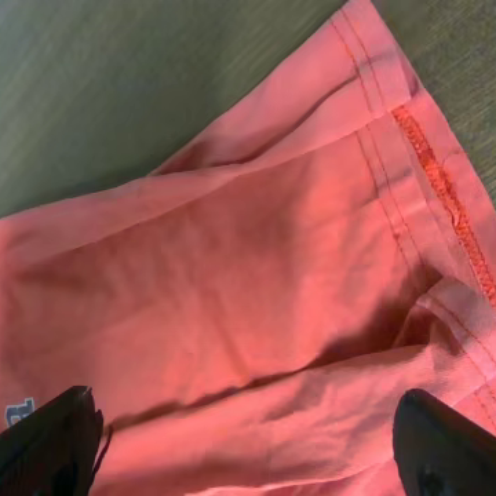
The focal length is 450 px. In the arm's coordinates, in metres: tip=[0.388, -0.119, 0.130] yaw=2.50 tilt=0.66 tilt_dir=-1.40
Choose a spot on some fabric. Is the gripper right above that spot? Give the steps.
Fabric: at (281, 283)
Spot straight below the gripper: (386, 320)
Gap right in the image ≈ -0.056 m
Gap up in the image ≈ 0.016 m
Image right, in the arm's axes = (cos(yaw), sin(yaw)) = (cos(2.50), sin(2.50)) = (-0.801, 0.598)
Image up, in the arm's axes = (-sin(yaw), cos(yaw)) = (-0.598, -0.801)
Move = gap right * image right + gap up * image up = -0.056 * (-0.801, 0.598) + 0.016 * (-0.598, -0.801) = (0.035, -0.046) m
Target = tip + move = (0.388, -0.119) + (0.035, -0.046) = (0.423, -0.165) m
Distance to move = sqrt(0.035^2 + (-0.046)^2) = 0.058 m
Lined up (within 0.02 m)? 0.058 >= 0.02, so no
